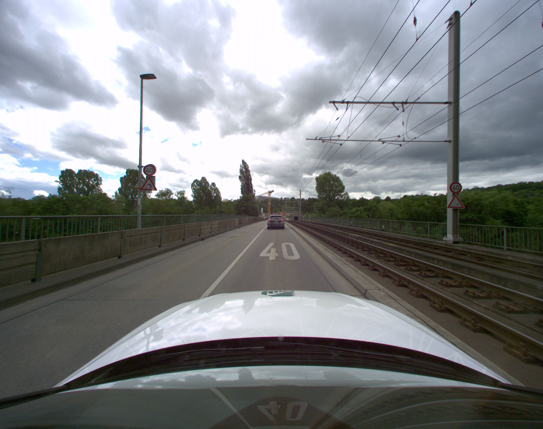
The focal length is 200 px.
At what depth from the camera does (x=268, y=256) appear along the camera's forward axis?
279 inches

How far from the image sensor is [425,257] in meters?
6.78

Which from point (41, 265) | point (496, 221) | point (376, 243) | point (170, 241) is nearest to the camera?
point (41, 265)

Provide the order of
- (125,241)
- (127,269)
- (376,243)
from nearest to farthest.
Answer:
(127,269) → (125,241) → (376,243)

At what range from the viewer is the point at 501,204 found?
228 ft

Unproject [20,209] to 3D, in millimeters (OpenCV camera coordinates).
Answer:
(-93427, -1437, 74596)

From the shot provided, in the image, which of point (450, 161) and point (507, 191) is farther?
point (507, 191)

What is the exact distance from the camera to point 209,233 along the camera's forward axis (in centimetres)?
1426

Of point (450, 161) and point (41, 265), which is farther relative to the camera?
point (450, 161)

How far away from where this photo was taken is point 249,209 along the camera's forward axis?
77756mm

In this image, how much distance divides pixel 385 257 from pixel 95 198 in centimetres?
10296

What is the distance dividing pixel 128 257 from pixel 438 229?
1531 centimetres

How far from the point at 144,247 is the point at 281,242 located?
20.4ft

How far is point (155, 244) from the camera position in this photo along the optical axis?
794cm

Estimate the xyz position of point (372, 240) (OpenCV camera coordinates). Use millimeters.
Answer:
(5046, 1382, 10539)

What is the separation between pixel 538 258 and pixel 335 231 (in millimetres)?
11079

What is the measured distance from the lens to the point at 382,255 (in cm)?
753

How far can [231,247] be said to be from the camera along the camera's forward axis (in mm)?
9369

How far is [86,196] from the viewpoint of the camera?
7864cm

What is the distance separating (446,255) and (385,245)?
2.32 m

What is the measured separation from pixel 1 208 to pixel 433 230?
131 meters

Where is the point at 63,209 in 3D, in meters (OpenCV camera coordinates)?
(-77.56, -1.21, 74.48)

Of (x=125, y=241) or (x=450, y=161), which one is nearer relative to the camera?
(x=125, y=241)
